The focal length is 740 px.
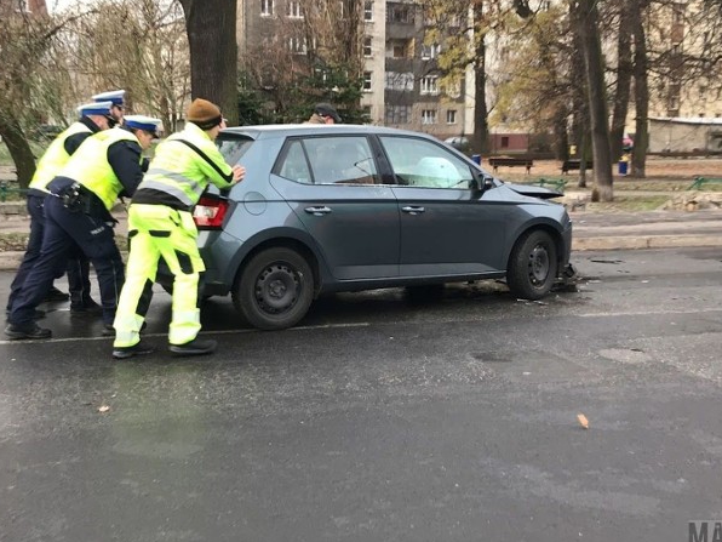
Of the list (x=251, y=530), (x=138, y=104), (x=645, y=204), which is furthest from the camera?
(x=138, y=104)

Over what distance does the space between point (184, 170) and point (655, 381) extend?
140 inches

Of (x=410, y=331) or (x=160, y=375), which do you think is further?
(x=410, y=331)

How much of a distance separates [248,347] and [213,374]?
27.8 inches

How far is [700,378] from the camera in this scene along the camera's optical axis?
516cm

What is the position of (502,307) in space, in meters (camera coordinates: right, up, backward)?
(1.38, -0.36, -7.37)

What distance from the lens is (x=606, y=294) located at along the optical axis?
812 centimetres

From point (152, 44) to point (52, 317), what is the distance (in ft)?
64.1

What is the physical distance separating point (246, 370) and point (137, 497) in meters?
1.90

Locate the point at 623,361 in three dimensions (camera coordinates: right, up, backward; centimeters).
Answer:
(192, -67, -555)

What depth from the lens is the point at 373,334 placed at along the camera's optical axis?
20.7 feet

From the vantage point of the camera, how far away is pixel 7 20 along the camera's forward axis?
1766 centimetres

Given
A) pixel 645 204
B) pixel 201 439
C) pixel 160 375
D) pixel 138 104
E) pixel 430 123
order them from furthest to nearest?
pixel 430 123, pixel 138 104, pixel 645 204, pixel 160 375, pixel 201 439

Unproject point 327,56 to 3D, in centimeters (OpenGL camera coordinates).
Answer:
(-89, 565, -1948)

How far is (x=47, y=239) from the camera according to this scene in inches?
226

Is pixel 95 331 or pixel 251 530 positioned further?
pixel 95 331

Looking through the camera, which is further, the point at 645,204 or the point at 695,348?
the point at 645,204

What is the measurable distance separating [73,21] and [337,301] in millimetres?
15106

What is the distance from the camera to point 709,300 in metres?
7.85

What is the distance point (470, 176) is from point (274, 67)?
1720 cm

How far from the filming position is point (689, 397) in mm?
4791

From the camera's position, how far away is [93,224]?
224 inches

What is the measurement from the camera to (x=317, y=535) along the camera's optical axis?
3061mm
